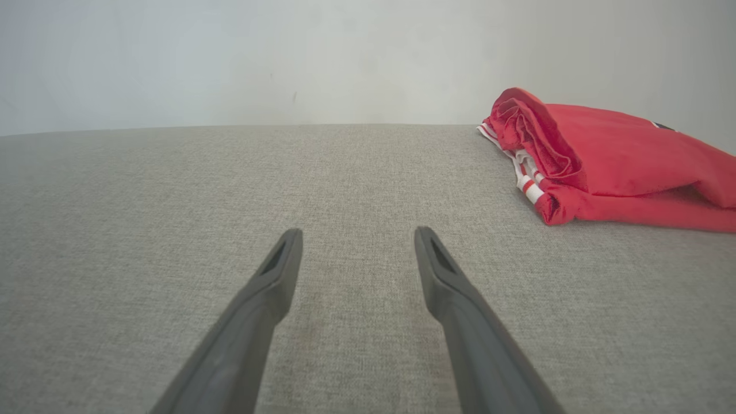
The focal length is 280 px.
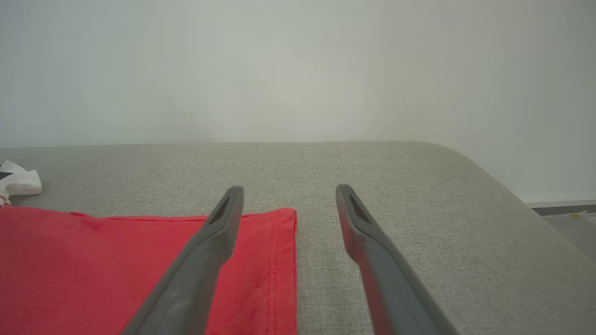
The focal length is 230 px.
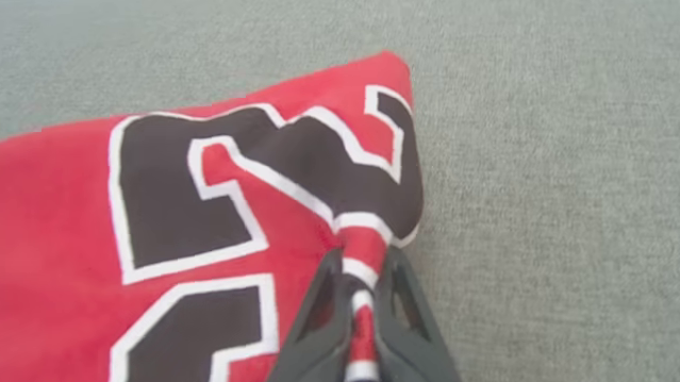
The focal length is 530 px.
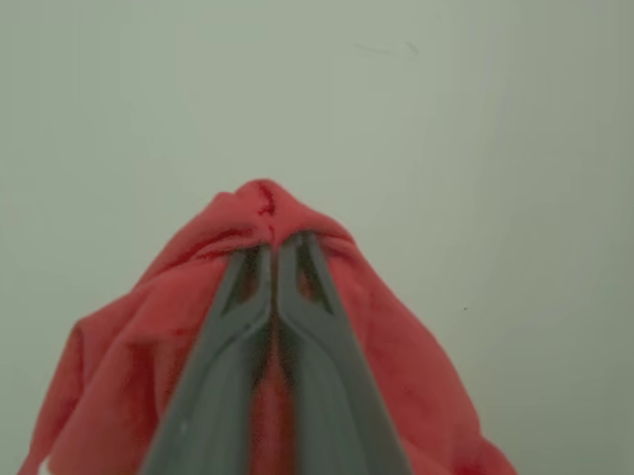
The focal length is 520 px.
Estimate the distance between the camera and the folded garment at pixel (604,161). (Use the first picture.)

Around 17.6 centimetres.

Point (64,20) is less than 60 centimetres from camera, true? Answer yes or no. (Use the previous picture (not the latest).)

Yes.

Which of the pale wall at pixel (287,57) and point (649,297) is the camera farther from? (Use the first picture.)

The pale wall at pixel (287,57), I'd say.

